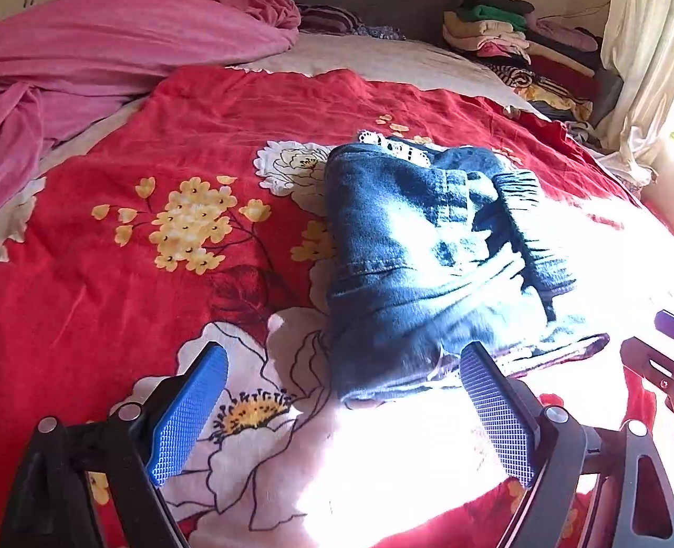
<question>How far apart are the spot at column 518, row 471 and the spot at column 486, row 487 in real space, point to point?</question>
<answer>About 6.7 centimetres.</answer>
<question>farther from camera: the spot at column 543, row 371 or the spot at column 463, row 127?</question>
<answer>The spot at column 463, row 127, it's more distant.</answer>
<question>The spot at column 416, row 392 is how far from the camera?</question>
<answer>Depth: 13.3 centimetres.</answer>
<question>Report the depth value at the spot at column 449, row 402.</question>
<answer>Around 14.1 centimetres.</answer>
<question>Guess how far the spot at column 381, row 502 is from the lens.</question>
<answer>About 10.8 centimetres.</answer>
